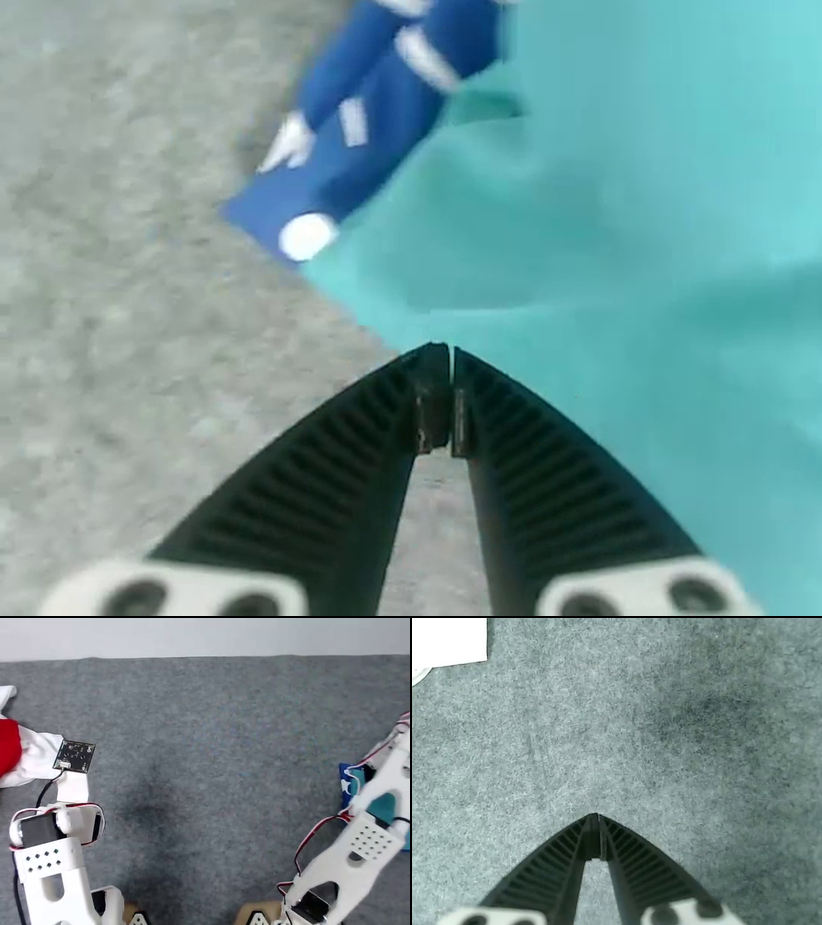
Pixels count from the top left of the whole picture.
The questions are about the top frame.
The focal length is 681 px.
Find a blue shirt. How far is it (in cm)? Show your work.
Location: (433, 24)
Edges: (345, 24), (450, 94)
Apparent size = √((450 - 345)² + (94 - 24)²) = 126 px
Actual size ≈ 2.6 cm
Distance from the camera = focal length · actual size / apparent size = 681 · 2.6 / 126 = 14.1 cm
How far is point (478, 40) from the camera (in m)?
0.137
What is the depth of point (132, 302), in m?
0.178
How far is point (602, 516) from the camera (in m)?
0.089
